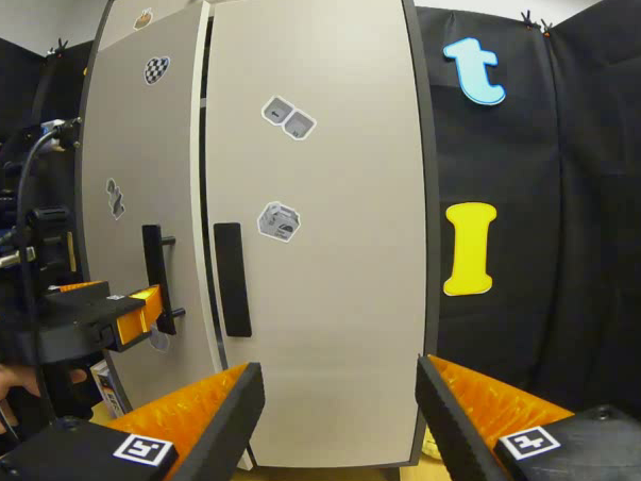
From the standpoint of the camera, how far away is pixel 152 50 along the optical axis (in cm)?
35.0

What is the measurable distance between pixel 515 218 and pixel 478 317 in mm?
374

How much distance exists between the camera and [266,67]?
0.356 m

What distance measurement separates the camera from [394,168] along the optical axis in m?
0.362

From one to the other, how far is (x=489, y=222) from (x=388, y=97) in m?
0.748

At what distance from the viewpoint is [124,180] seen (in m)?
0.384

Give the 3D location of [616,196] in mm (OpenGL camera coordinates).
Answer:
(840, 118, -693)

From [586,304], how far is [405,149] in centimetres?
92.7

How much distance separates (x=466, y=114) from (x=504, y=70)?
0.258 m

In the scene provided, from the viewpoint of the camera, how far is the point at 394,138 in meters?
0.358

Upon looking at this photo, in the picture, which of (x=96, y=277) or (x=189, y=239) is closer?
(x=189, y=239)

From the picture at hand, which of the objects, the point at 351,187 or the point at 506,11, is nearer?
the point at 351,187

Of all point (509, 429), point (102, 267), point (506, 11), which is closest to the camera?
point (509, 429)

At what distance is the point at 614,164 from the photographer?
0.681 meters

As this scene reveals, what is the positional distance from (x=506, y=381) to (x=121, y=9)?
1593 mm

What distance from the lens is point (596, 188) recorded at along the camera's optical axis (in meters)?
0.763

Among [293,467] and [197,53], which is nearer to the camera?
[197,53]

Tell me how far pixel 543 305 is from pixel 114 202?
1.215m

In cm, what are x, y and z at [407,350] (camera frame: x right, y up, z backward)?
(10.5, -15.5, -39.0)

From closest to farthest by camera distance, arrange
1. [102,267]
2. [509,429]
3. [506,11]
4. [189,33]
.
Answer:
1. [509,429]
2. [189,33]
3. [102,267]
4. [506,11]

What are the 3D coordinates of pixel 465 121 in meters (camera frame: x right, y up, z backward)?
(0.440, 0.402, -0.910)

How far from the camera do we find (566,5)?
2.839ft

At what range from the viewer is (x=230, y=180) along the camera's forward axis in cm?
37.4
